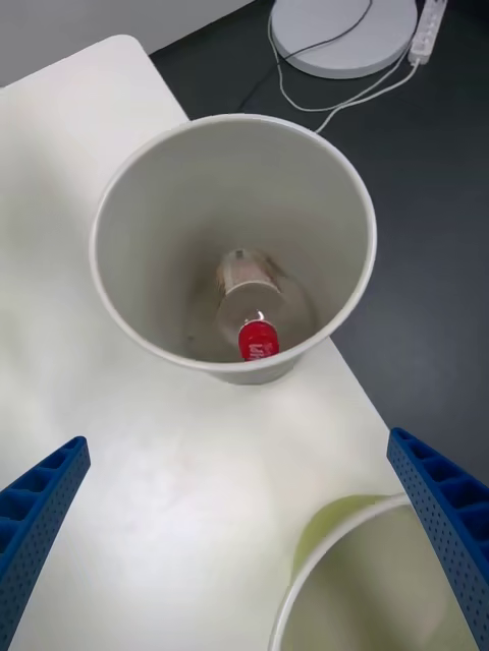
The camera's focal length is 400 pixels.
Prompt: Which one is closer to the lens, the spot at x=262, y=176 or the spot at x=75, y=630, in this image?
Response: the spot at x=262, y=176

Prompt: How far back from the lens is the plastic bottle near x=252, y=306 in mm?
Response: 369 mm

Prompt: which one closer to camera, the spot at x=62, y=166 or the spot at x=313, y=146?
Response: the spot at x=313, y=146

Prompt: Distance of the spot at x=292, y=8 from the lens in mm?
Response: 1688 mm

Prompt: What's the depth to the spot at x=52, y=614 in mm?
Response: 430 mm

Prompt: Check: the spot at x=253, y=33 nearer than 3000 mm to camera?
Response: yes

